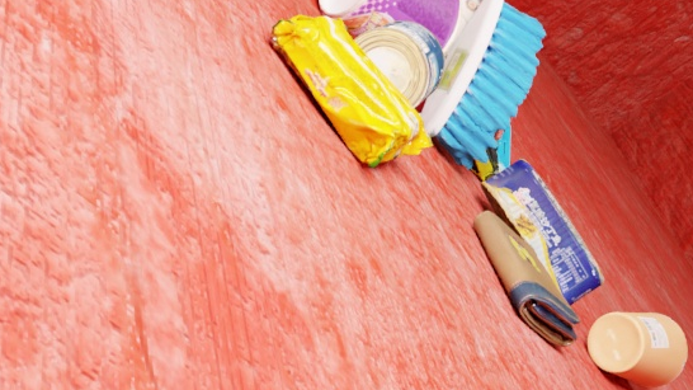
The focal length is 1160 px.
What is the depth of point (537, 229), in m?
1.107
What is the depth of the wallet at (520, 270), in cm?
102.8
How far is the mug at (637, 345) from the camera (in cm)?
118.0
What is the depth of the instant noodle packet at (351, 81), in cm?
87.1
